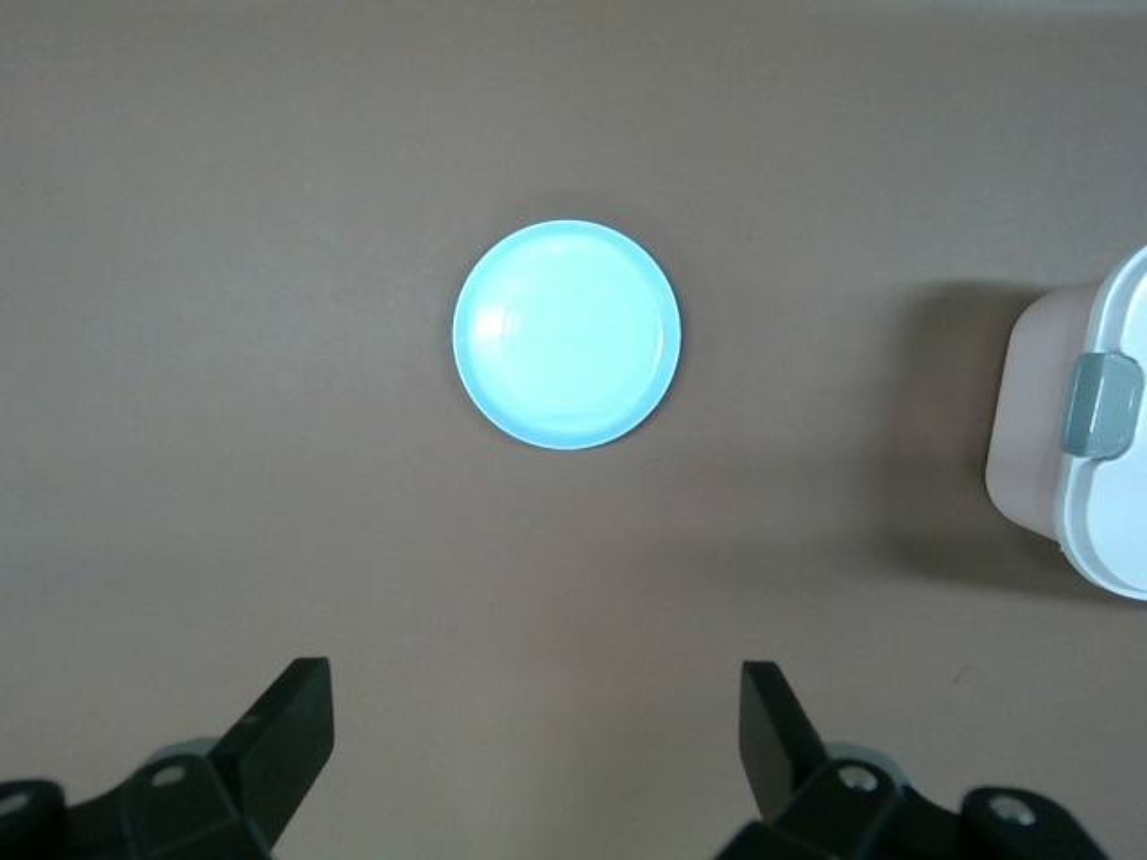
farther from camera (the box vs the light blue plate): the light blue plate
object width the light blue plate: 18.7 cm
